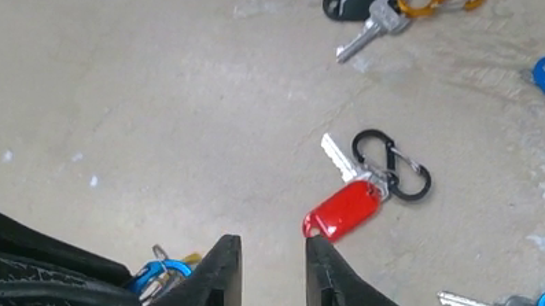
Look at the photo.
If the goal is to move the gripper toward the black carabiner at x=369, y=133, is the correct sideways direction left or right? right
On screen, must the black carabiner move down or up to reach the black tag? up
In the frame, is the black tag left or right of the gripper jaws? right
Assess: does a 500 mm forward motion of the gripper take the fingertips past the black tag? yes
